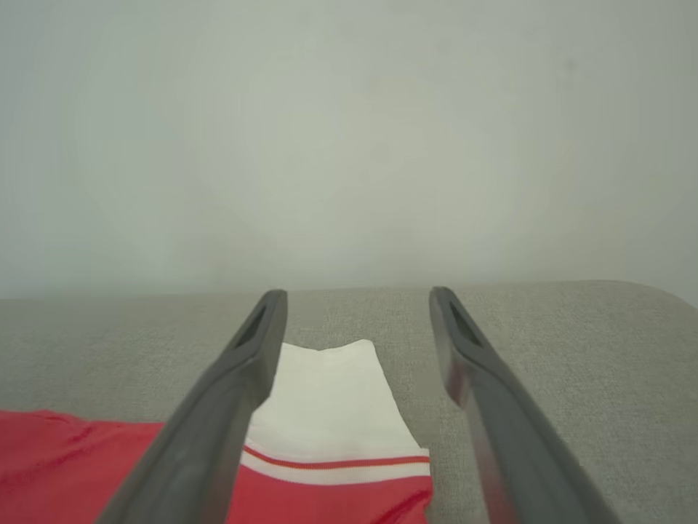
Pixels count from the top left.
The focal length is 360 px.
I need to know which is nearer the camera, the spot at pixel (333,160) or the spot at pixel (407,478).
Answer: The spot at pixel (407,478)
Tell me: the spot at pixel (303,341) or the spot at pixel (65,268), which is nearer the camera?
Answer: The spot at pixel (303,341)
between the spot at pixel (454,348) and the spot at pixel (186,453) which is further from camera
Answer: The spot at pixel (454,348)
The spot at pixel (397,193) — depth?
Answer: 48.6 cm
